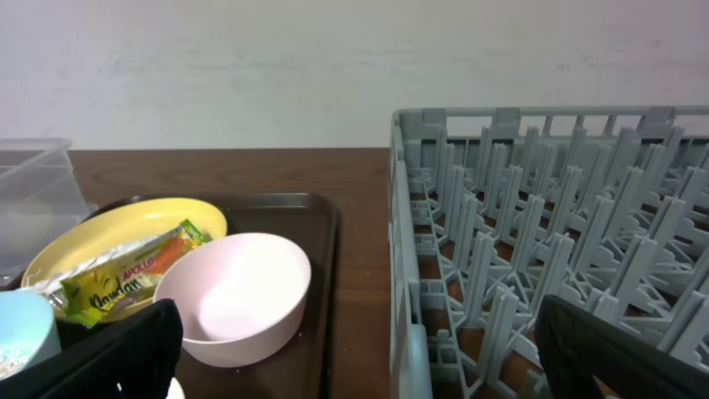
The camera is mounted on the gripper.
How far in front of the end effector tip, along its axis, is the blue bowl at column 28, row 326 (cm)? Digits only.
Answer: 12.8
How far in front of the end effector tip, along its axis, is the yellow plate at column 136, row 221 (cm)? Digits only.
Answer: 29.8
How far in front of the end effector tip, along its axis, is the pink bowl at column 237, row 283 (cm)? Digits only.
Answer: 18.6
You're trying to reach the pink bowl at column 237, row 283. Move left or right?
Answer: left
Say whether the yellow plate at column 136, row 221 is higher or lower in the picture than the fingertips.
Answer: higher
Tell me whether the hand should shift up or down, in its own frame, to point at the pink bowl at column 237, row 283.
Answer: down
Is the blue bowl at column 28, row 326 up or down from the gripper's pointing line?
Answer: down
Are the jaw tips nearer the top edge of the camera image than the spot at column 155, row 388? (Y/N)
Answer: Y
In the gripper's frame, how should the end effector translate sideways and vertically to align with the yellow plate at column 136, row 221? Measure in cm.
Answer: left by 25.5; down by 12.9
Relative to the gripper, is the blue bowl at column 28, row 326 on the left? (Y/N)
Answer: Y
